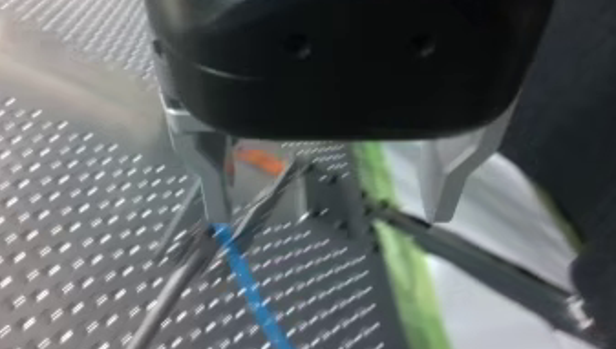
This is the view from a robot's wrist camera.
* **distant one of the spot at pixel x=591, y=298, the spot at pixel x=424, y=267:** spot at pixel x=591, y=298
* **the spot at pixel x=355, y=187 range from camera (centimetres):** 61.7
* **the spot at pixel x=6, y=218 z distance from camera (centimetres):** 32.9
* **the spot at pixel x=582, y=86 distance from viewpoint (centimetres):** 100.6
* **range to the spot at pixel x=584, y=11 (centimetres):** 99.1
* **the spot at pixel x=598, y=187 camera depth (centimetres):** 99.0
* **the spot at pixel x=584, y=11–the spot at pixel x=355, y=187 distance (centimetres):** 64.0
* **est. distance the spot at pixel x=424, y=267 to the spot at pixel x=6, y=218 (centimetres):** 37.6
